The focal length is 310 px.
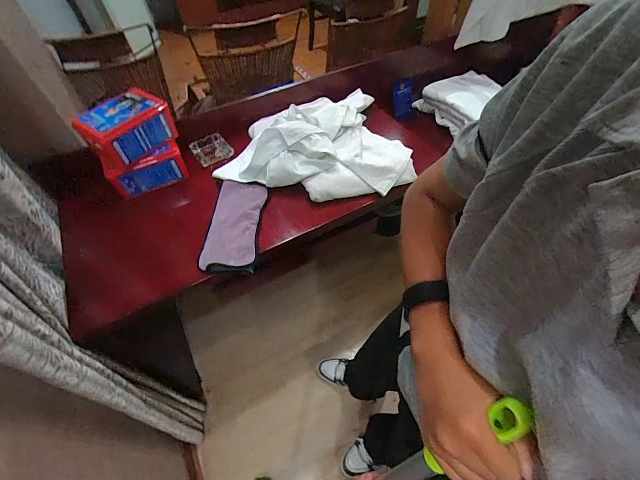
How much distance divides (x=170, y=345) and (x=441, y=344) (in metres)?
1.229

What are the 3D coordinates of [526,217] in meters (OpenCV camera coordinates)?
(0.156, -0.017, 0.236)

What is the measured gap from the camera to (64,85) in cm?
110.9

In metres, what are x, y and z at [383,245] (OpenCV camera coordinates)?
(0.314, 0.029, 1.550)

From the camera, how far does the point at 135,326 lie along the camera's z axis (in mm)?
1194

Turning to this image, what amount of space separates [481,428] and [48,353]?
2.061 ft

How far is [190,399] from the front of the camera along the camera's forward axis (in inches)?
43.84

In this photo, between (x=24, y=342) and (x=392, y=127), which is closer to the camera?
(x=24, y=342)

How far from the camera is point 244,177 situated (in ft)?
3.059

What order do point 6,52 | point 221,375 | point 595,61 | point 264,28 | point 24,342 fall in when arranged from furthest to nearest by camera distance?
point 221,375 > point 264,28 > point 6,52 > point 24,342 > point 595,61

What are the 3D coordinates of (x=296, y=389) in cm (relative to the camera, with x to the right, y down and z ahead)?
(-9.5, 60.4, 125.7)

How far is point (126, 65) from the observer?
1265mm

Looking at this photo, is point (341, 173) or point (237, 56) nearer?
point (341, 173)

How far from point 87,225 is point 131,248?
141mm

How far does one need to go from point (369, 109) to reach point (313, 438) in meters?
1.212

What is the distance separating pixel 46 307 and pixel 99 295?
51.5 centimetres

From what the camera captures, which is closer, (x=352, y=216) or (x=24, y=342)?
(x=24, y=342)

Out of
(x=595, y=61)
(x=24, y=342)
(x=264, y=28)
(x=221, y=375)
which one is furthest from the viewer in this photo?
(x=221, y=375)

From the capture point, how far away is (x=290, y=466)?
1.107 m

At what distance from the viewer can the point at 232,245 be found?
77.4 centimetres

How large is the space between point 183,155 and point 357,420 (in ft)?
3.610

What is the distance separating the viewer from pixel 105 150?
813 millimetres

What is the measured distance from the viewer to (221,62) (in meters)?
1.370
